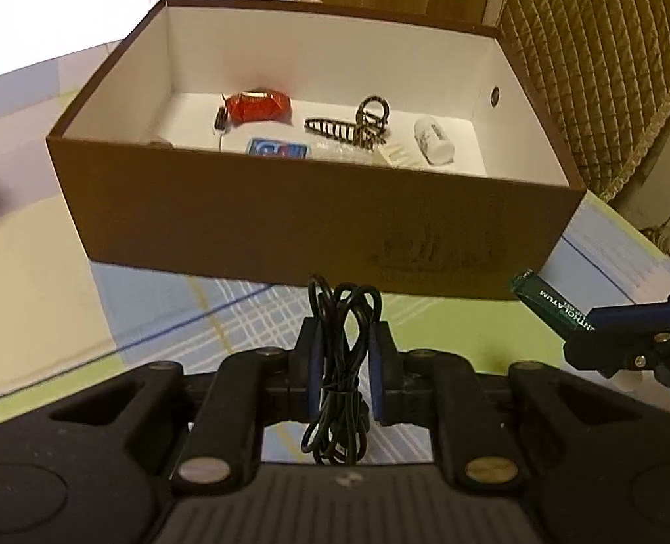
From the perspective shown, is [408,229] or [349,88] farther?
[349,88]

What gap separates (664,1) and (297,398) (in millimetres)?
869

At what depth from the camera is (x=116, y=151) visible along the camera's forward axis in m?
0.261

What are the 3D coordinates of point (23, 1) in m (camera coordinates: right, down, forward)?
(-0.914, -0.742, 1.040)

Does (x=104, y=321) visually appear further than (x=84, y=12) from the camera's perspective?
No

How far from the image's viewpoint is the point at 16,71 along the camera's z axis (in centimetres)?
50.2

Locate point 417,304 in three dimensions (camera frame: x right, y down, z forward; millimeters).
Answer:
(60, 25, 357)

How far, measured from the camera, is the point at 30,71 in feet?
1.657

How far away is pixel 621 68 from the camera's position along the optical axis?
70.0 centimetres

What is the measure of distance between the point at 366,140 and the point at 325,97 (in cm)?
7.8

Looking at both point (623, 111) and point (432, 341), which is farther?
point (623, 111)

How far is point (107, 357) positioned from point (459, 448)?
29.2 cm

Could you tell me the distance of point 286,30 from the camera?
1.424 ft

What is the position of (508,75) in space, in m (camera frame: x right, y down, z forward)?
(0.157, -0.174, 0.396)

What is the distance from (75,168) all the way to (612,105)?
84.6cm

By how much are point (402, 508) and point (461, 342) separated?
29.4 centimetres

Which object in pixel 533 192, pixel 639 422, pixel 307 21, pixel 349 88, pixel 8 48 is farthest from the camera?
pixel 8 48

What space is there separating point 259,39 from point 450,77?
0.658 feet

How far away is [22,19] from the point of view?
3.526 feet

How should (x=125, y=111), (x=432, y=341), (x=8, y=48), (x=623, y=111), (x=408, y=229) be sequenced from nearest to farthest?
(x=408, y=229) → (x=432, y=341) → (x=125, y=111) → (x=623, y=111) → (x=8, y=48)

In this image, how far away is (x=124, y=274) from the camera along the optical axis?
1.129ft

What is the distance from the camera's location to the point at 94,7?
1.189 m

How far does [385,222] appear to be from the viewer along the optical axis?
298mm
